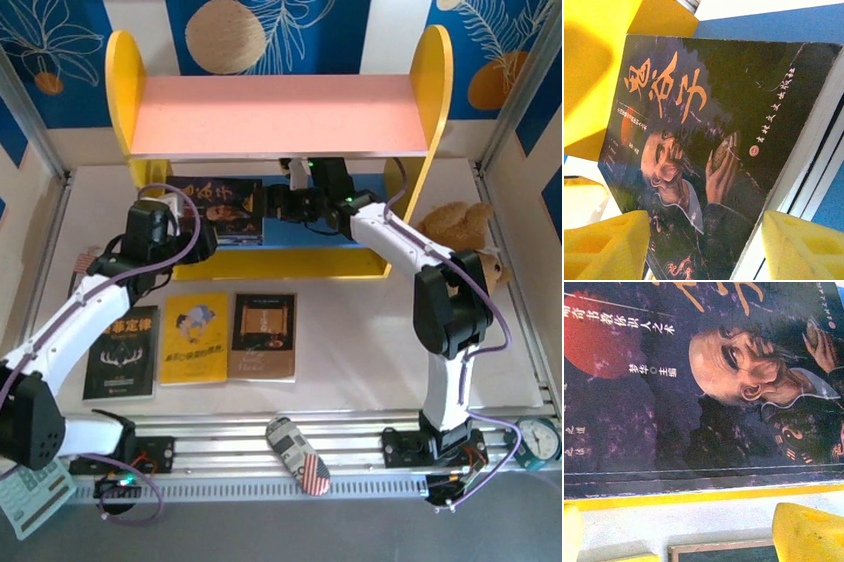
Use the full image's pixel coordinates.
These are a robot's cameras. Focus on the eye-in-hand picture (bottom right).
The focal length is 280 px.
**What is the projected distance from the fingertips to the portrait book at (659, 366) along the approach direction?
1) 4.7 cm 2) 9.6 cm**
1

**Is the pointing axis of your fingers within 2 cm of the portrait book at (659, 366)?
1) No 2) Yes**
1

